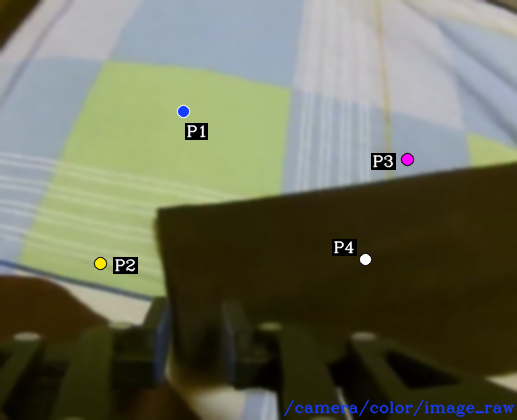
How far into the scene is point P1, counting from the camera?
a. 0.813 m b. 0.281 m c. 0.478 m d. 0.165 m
b.
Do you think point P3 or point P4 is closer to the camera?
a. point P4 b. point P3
a.
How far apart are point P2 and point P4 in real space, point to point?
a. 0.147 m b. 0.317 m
a.
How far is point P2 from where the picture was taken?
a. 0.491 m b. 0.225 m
b.
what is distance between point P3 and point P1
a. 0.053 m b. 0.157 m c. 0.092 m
b.
